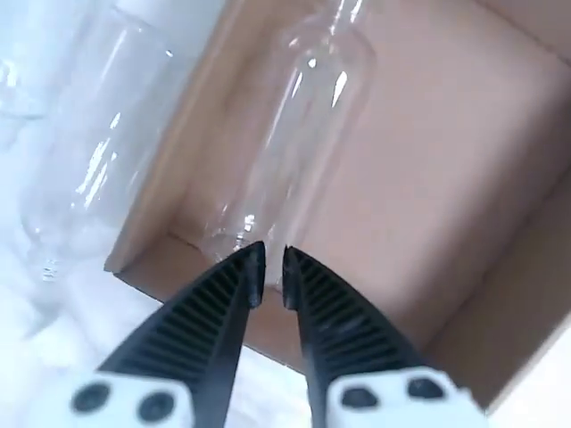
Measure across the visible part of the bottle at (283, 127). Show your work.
Physical size ≈ 4.6 cm
Edges: (241, 107), (333, 151)
Size in pixels = √((333 - 241)² + (151 - 107)²) = 102 px
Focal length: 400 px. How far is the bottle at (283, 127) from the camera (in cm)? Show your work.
Distance = focal length × physical size / size in pixels = 400 × 4.6 / 102 = 18.0 cm
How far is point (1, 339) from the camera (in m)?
0.20
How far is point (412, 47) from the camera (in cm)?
17.0
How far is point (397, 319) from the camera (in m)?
0.20
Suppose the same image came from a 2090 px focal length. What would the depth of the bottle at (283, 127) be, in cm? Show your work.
Distance = focal length × physical size / size in pixels = 2090 × 4.6 / 102 = 94.3 cm
